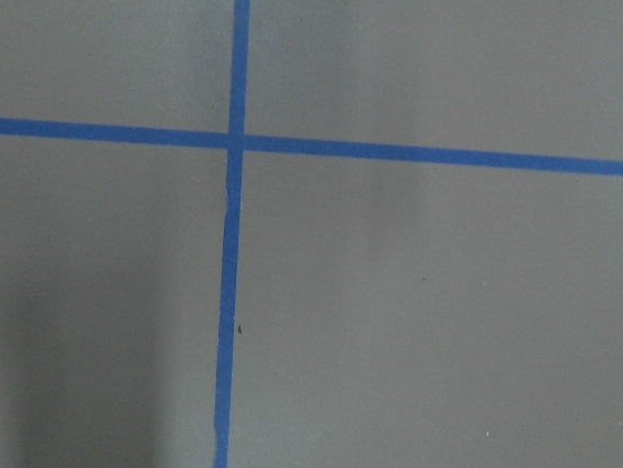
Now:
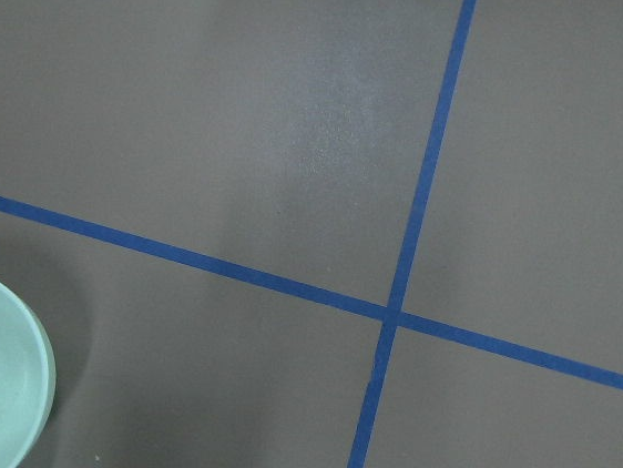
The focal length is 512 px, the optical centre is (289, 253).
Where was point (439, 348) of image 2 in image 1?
[291, 164]
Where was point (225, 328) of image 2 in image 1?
[61, 192]
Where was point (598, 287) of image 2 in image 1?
[445, 66]
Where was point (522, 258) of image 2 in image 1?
[362, 51]
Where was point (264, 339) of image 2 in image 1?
[106, 195]
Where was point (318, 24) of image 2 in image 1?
out of view
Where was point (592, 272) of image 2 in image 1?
[437, 51]
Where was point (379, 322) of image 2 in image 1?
[223, 150]
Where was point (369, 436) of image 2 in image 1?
[236, 266]
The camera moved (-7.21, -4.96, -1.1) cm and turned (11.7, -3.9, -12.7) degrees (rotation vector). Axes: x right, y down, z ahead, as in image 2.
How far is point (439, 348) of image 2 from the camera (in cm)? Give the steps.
Same point in image 1: (291, 164)
Lens distortion: small
With the camera's turn undone = (291, 164) rotated by (-11.7, 3.9, 12.7) degrees = (333, 275)
Disparity in x = 333 - 439 = -106 px
Pixels from centre = 333 - 289 = 44 px
Depth = (focal length × move right - pixels from centre × move ahead) / disparity = (512 × (-7.21) - 44 × (-1.1)) / (-106) = (-3691.52 - (-48.4)) / (-106) = -3643.12 / (-106) = 34.4 cm
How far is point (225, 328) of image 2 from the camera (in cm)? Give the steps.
Same point in image 1: (61, 192)
Lens distortion: small
With the camera's turn undone = (61, 192) rotated by (-11.7, 3.9, 12.7) degrees = (111, 253)
Disparity in x = 111 - 225 = -114 px
Pixels from centre = 111 - 289 = -178 px
Depth = (focal length × move right - pixels from centre × move ahead) / disparity = (512 × (-7.21) - (-178) × (-1.1)) / (-114) = (-3691.52 - 195.8) / (-114) = -3887.32 / (-114) = 34.1 cm
